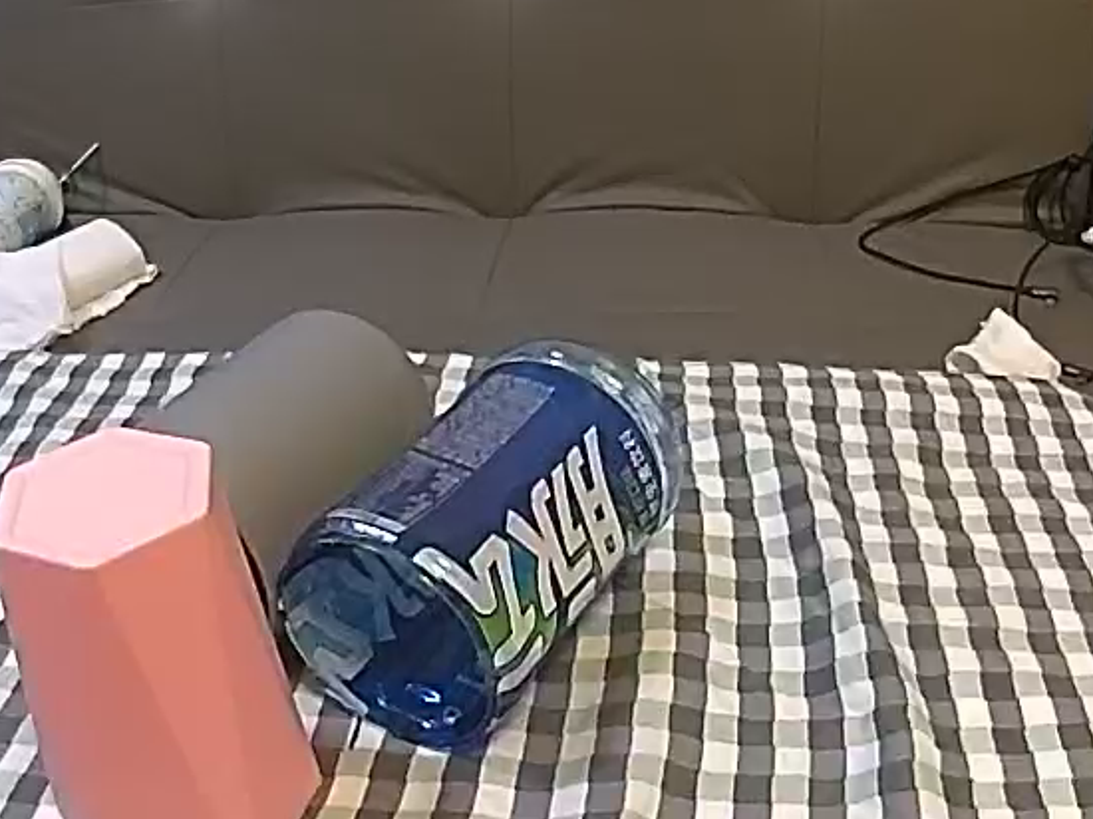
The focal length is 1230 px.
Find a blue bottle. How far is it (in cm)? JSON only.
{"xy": [481, 543], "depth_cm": 28.3}
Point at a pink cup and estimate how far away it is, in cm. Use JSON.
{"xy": [152, 662], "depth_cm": 23.6}
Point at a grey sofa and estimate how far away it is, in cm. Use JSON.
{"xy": [527, 12], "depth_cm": 109.1}
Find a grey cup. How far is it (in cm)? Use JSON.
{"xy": [299, 434], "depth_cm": 32.9}
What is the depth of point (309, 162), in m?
1.161
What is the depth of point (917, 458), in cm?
42.1
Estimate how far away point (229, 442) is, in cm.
31.4
